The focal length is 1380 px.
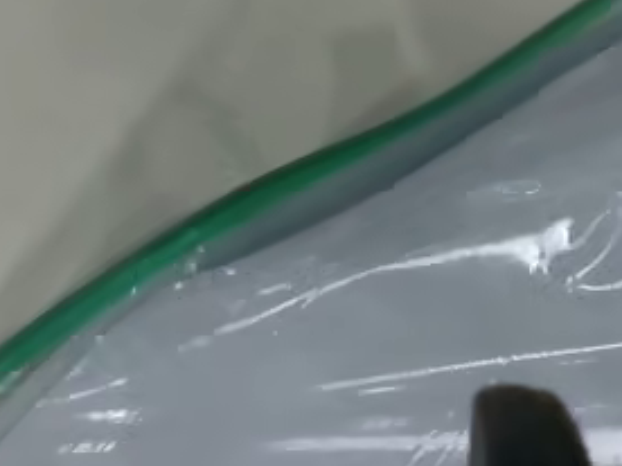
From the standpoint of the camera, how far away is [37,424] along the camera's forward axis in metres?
0.41

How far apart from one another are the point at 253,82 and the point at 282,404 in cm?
10.7

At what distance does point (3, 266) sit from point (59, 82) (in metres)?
0.06

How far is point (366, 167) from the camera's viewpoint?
46.0 cm

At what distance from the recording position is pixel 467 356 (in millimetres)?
462

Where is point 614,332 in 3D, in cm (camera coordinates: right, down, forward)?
(10.3, 3.3, 47.5)

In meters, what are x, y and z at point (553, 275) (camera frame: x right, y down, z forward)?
(0.082, 0.014, 0.474)

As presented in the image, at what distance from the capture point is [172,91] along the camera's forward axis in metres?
0.45

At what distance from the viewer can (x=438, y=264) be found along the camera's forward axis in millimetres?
466

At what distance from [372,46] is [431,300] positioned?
0.296 ft

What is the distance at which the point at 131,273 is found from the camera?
1.416 ft

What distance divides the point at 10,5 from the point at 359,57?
119 mm

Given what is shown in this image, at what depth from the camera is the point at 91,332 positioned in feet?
1.39

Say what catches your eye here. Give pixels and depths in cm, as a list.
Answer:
- bag [431, 426]: 45.6 cm
- green zipper [206, 235]: 44.1 cm

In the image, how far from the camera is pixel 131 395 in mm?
425
